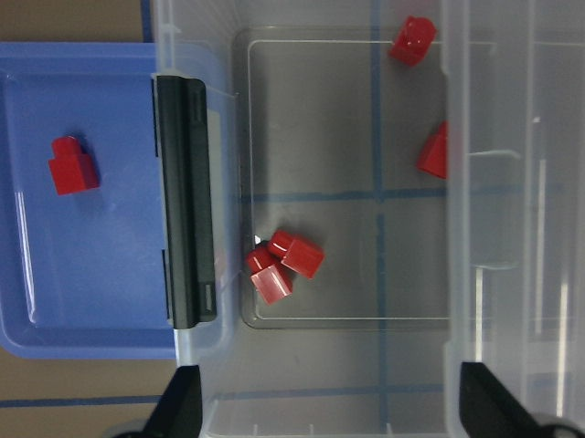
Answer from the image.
- lens-to-pixel 303,144 distance: 45.9 centimetres
- deeper object, pixel 170,404 vs pixel 90,329: Pixel 90,329
- distance camera to pixel 242,331: 48.7 centimetres
- pixel 88,259 z distance from camera: 48.0 centimetres
- pixel 257,362 depth: 49.6 centimetres
- depth reading for pixel 360,118: 45.5 centimetres
